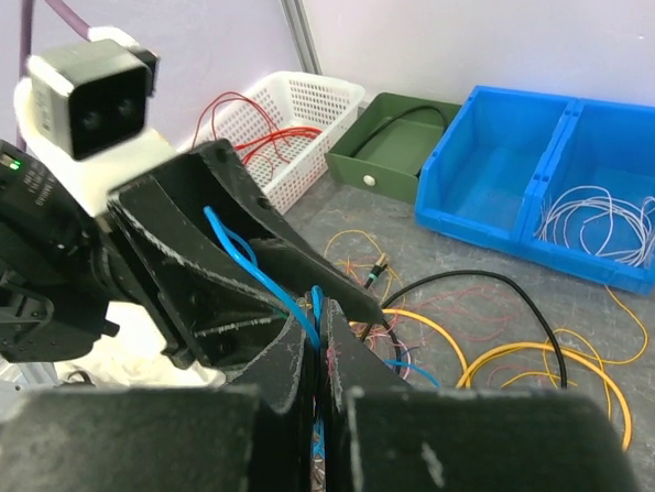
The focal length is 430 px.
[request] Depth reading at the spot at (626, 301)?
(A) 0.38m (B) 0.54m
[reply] B
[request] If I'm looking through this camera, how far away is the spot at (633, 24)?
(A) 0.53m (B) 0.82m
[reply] A
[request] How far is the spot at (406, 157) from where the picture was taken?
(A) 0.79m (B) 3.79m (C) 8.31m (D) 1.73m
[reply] A
